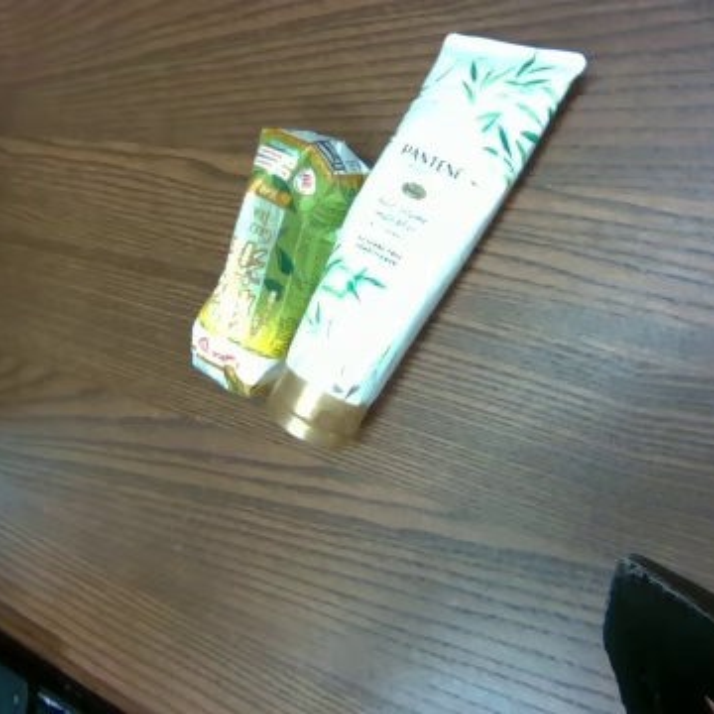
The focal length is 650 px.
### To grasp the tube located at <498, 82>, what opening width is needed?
About 0.060 metres

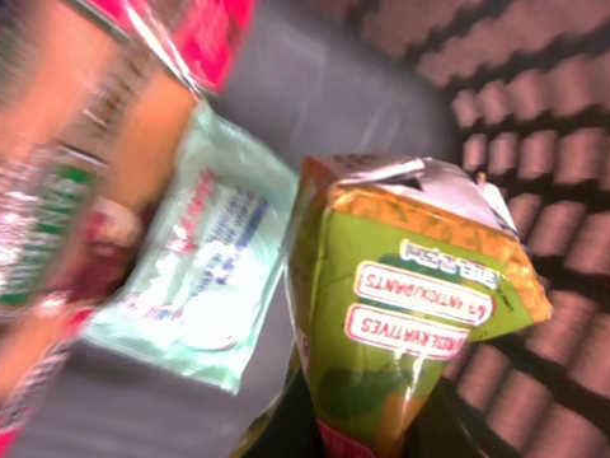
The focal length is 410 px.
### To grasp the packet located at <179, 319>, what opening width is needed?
About 0.069 metres

